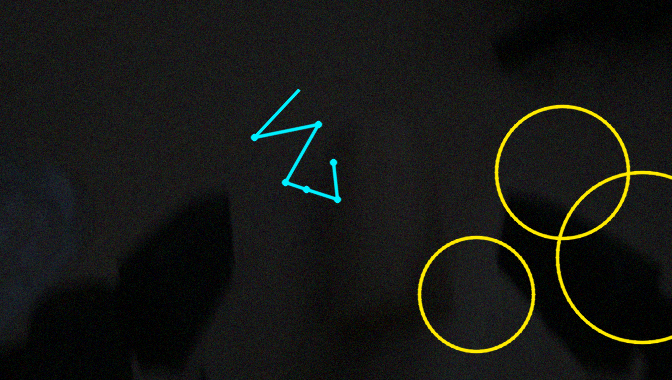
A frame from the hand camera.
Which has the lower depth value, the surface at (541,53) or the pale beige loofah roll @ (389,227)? the pale beige loofah roll @ (389,227)
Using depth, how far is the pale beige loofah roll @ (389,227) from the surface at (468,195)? 8.5 centimeters
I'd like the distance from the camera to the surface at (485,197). 18.9 centimeters
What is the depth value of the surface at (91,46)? 23.0 centimeters
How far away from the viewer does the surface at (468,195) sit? 18.8 centimeters
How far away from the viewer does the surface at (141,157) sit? 18.9 centimeters
